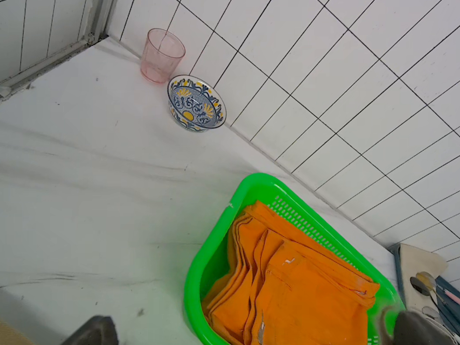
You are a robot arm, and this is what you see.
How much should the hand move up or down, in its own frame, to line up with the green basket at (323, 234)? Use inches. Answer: Down: 9.7 inches
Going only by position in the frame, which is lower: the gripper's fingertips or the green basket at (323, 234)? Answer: The gripper's fingertips
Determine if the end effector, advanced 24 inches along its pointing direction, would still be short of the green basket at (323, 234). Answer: No
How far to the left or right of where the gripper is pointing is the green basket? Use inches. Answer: Right: 5.8 inches
